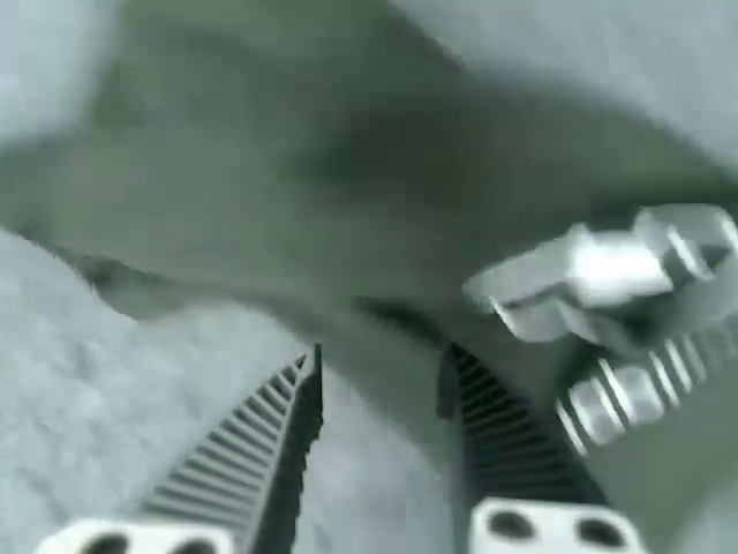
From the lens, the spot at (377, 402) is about 216 millimetres away.
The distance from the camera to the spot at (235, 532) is 75 millimetres.
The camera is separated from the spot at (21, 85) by 207 millimetres.
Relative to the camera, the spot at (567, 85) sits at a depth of 202 millimetres.
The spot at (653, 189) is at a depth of 205 millimetres.
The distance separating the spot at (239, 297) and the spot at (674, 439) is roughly 188 millimetres.
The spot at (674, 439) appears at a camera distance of 216 millimetres.
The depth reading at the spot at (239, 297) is 213 millimetres.
